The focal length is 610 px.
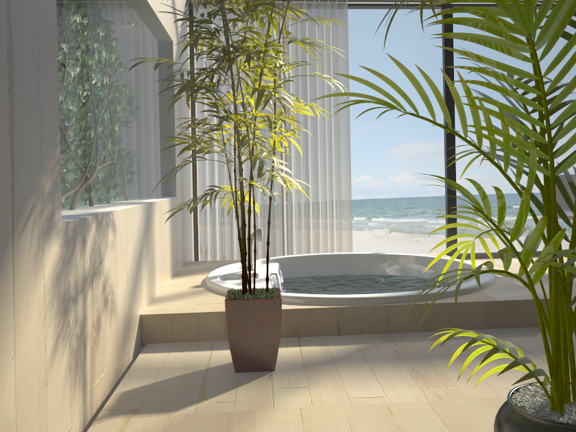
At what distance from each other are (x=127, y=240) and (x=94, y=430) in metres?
0.82

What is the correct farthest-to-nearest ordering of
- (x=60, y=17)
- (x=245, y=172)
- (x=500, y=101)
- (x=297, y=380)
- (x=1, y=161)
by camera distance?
(x=500, y=101)
(x=245, y=172)
(x=297, y=380)
(x=60, y=17)
(x=1, y=161)

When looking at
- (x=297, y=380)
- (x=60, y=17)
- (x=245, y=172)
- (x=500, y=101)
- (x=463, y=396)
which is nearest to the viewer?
(x=60, y=17)

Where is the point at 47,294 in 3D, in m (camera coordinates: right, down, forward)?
(-0.58, 0.19, 1.50)

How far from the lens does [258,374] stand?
7.17 ft

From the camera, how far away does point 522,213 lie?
3.46 ft

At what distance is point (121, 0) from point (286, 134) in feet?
3.20

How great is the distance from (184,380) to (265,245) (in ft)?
8.46

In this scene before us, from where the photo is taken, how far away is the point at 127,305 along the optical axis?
7.85 ft

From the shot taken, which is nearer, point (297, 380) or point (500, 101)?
point (297, 380)

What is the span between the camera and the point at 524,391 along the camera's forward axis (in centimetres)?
128

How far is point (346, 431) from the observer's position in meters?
1.68

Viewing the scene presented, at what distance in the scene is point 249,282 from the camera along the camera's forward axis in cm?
226

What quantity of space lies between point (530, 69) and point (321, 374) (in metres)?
14.2

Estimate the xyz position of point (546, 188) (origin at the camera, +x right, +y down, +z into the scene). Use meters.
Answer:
(0.49, -0.05, 1.13)

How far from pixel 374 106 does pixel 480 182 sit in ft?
10.7

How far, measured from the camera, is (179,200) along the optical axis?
3.95 metres

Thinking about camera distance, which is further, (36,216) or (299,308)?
(299,308)

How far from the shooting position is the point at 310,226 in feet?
15.4

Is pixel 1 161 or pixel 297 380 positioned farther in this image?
pixel 297 380

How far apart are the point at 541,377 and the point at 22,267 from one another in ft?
5.44

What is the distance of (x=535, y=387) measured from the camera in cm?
130

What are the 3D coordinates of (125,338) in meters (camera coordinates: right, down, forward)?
(-0.61, 0.46, 2.35)
